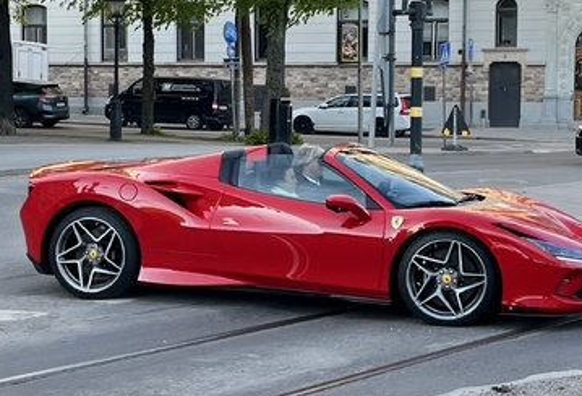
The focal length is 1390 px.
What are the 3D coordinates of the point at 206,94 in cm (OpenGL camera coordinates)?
(-280, 342, -4600)

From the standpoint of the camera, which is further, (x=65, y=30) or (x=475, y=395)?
(x=65, y=30)

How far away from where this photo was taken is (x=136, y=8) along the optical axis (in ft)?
127

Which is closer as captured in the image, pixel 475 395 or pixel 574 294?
pixel 475 395

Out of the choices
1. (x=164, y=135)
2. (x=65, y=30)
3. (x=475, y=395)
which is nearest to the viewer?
(x=475, y=395)

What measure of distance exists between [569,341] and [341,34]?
43.7 meters

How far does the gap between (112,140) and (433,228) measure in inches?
991

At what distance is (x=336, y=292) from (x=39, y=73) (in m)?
44.9

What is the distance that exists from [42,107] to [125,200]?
34479 millimetres

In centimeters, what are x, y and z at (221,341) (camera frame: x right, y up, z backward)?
(-43, -89, -861)

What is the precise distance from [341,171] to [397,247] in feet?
2.43

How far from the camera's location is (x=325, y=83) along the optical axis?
52.1 m

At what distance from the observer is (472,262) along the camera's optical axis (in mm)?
9099

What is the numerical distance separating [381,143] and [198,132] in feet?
28.9

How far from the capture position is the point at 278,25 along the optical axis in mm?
33485

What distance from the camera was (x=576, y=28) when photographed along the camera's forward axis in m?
47.5

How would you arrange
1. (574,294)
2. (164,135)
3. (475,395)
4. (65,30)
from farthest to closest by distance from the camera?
1. (65,30)
2. (164,135)
3. (574,294)
4. (475,395)

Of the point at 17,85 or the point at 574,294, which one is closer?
the point at 574,294

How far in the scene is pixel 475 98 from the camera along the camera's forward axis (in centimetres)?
4946

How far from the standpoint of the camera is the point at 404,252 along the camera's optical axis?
9223 millimetres

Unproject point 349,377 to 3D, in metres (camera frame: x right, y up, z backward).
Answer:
(0.32, -0.97, -7.51)

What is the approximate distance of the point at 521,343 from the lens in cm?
862

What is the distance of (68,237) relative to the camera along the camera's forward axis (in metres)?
10.1
